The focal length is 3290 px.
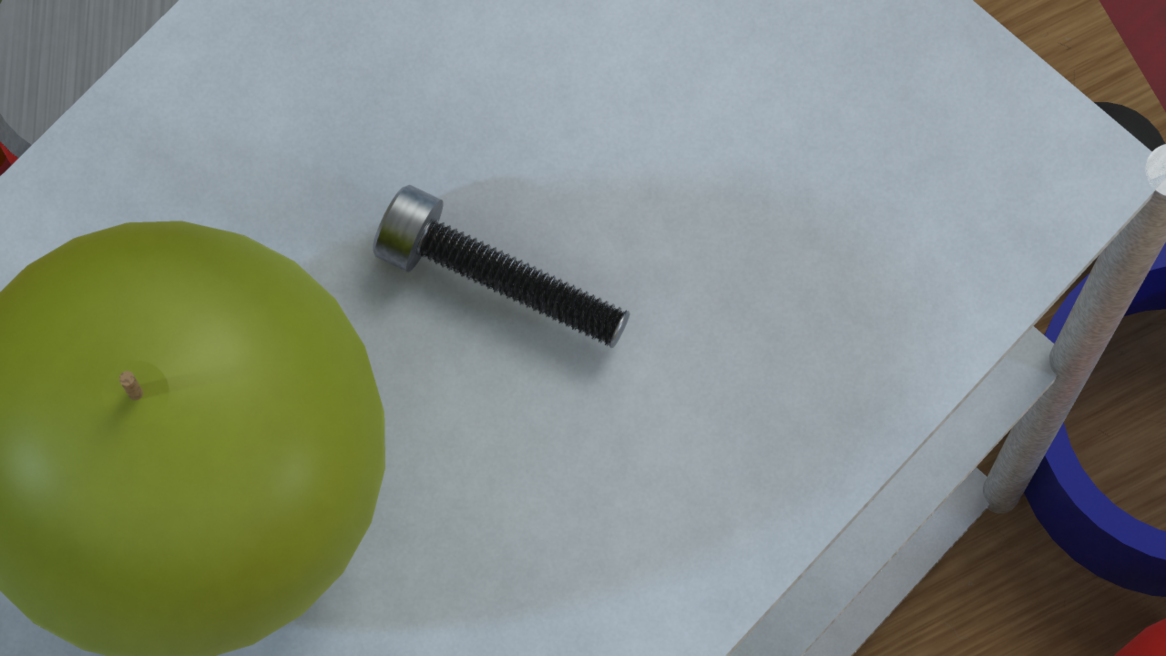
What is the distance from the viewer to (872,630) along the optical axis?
0.91 metres

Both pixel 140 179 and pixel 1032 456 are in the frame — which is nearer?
pixel 140 179

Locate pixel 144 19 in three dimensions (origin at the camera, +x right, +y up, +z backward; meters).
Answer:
(-0.111, 0.078, -0.834)

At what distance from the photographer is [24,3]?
0.83 m

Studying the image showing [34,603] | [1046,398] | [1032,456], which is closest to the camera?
[34,603]

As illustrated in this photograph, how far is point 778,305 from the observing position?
62.7cm

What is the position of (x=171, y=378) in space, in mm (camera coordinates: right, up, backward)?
(-69, -8, -550)

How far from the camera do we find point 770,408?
0.62 metres

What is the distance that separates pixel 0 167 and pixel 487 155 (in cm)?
35.2

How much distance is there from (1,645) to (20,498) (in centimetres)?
6.8

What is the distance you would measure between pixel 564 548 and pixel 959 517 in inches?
12.62

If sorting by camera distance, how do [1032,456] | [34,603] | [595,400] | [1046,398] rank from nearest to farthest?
[34,603]
[595,400]
[1046,398]
[1032,456]

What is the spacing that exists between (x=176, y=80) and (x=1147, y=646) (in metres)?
0.34

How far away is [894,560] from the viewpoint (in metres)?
0.91

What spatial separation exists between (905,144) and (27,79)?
28.3 cm

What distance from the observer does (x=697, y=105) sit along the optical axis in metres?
0.64

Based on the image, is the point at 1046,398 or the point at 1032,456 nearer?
the point at 1046,398

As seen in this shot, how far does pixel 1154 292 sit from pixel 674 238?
12.60 inches

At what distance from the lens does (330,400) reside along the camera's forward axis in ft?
1.84

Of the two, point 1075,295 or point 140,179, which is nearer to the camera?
point 140,179

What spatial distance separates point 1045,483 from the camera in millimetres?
892

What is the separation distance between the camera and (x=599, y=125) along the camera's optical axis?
636mm

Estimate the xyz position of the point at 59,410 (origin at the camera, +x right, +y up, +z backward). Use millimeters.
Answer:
(-88, -14, -550)
